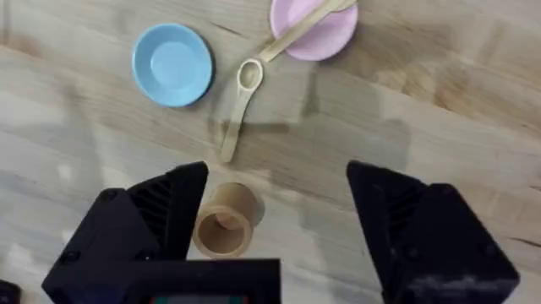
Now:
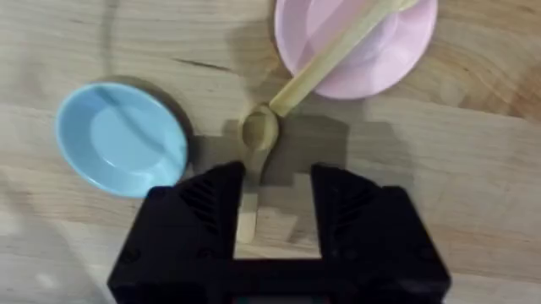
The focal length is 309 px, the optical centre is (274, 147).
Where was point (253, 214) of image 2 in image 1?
[235, 139]
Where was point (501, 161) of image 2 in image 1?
[399, 125]
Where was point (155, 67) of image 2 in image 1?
[197, 25]
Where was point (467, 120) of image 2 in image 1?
[377, 91]
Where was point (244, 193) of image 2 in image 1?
[233, 121]
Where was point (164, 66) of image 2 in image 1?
[203, 25]
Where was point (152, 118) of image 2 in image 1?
[187, 55]
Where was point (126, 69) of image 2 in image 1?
[180, 23]
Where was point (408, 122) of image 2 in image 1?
[342, 87]
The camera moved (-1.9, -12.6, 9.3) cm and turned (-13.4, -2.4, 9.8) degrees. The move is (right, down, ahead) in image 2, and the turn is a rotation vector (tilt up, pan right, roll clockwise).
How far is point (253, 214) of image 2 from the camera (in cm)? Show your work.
In image 1: (235, 139)
Lens distortion: small
With the camera's turn undone = (235, 139) rotated by (13.4, 2.4, -9.8) degrees = (240, 71)
Parallax in y = 71 − 214 = -143 px
Pixels from centre = 71 − 147 = -76 px
Depth = (focal length × move down − pixels from centre × move ahead) / parallax = (309 × (-12.6) − (-76) × 9.3) / (-143) = (-3893.4 − (-706.8)) / (-143) = -3186.6 / (-143) = 22.3 cm
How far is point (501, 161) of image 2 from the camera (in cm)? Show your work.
In image 1: (399, 125)
Lens distortion: small
With the camera's turn undone = (399, 125) rotated by (13.4, 2.4, -9.8) degrees = (409, 25)
Parallax in y = 25 − 161 = -136 px
Pixels from centre = 25 − 147 = -122 px
Depth = (focal length × move down − pixels from centre × move ahead) / parallax = (309 × (-12.6) − (-122) × 9.3) / (-136) = (-3893.4 − (-1134.6)) / (-136) = -2758.8 / (-136) = 20.3 cm
